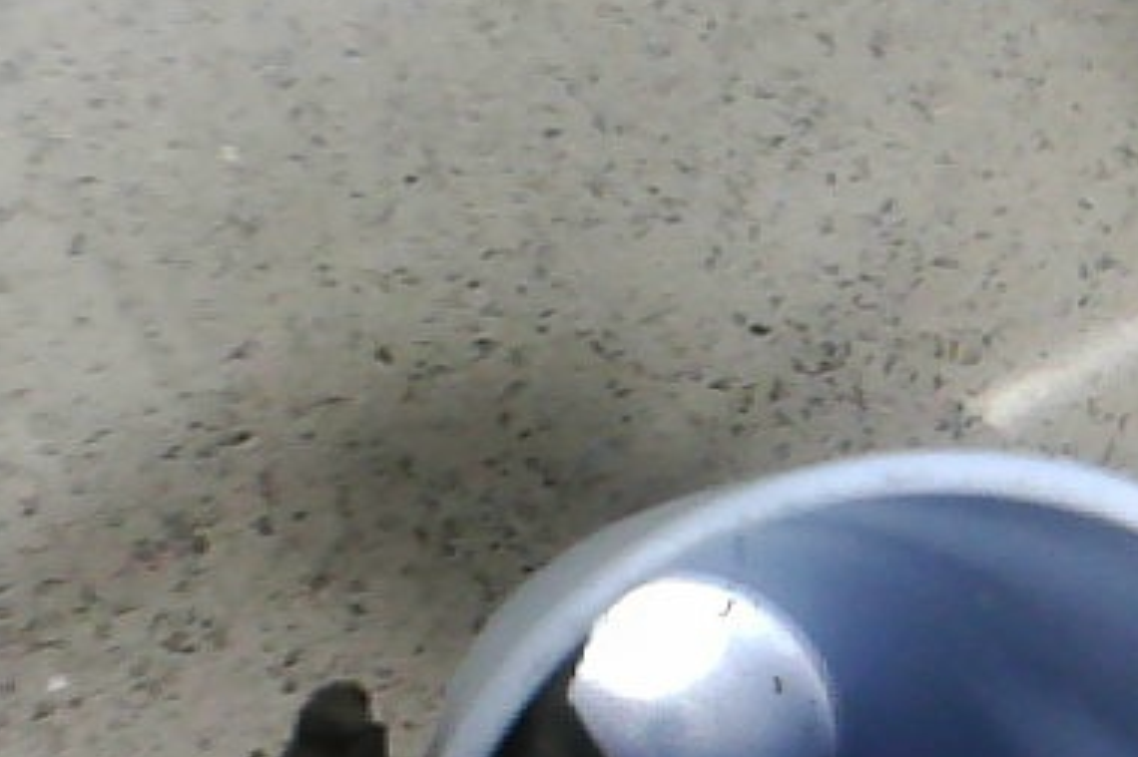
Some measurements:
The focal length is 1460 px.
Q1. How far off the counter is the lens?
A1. It's 23.2cm up.

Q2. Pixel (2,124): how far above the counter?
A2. Its height is 0.0cm.

